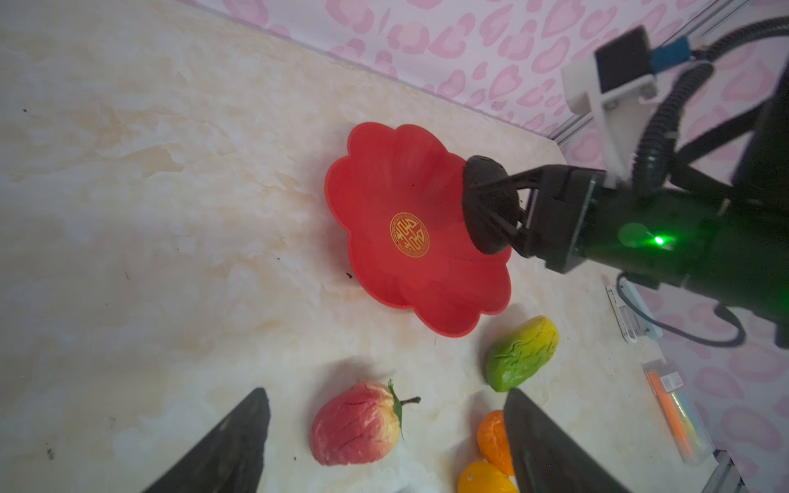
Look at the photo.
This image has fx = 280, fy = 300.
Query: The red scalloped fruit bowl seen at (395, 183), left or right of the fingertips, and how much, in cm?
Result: 1.9 cm to the right.
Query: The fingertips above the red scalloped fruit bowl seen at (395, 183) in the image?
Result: No.
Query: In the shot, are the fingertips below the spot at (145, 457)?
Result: No.
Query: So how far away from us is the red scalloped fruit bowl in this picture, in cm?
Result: Roughly 37.4 cm.
